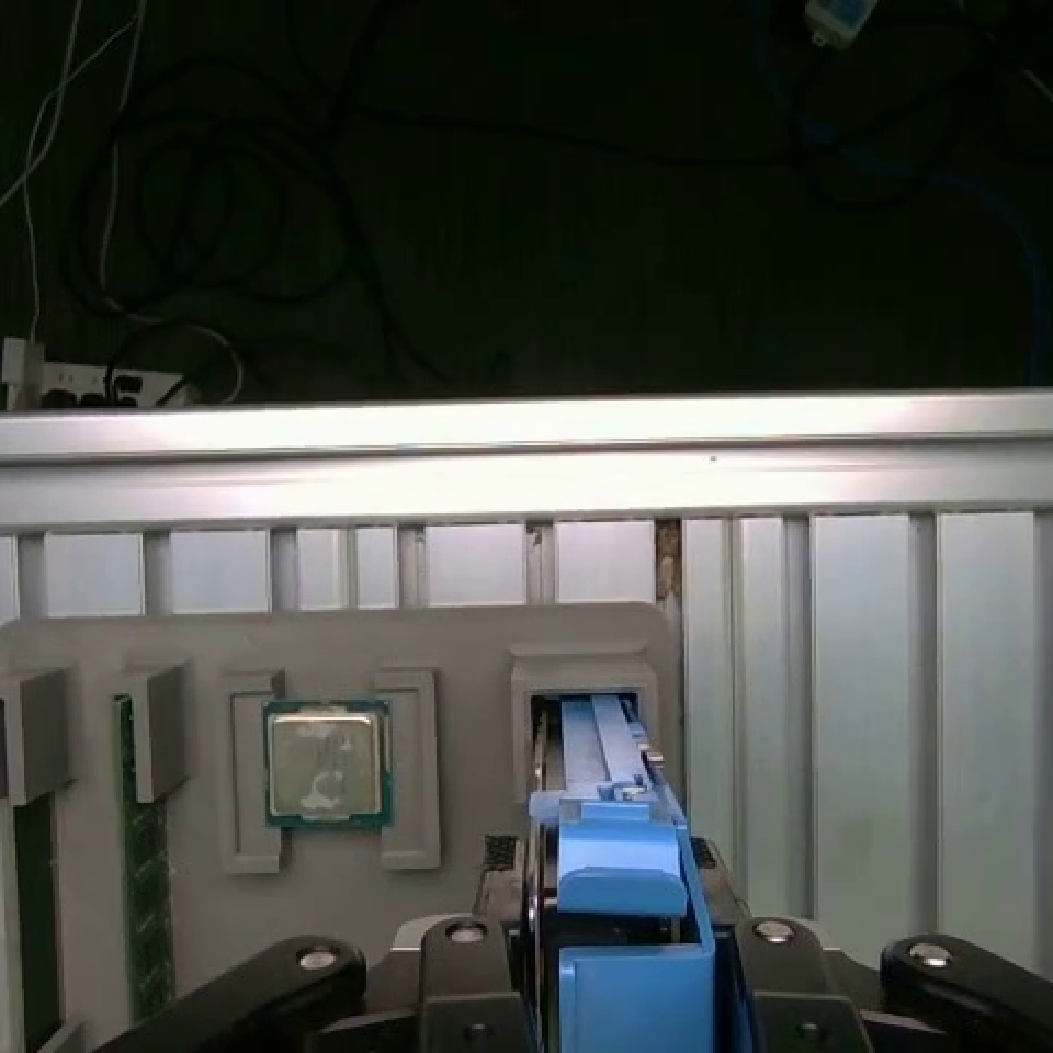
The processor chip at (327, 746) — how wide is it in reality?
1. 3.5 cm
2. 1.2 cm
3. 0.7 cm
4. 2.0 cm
1. 3.5 cm

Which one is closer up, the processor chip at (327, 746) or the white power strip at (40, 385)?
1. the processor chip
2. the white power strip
1. the processor chip

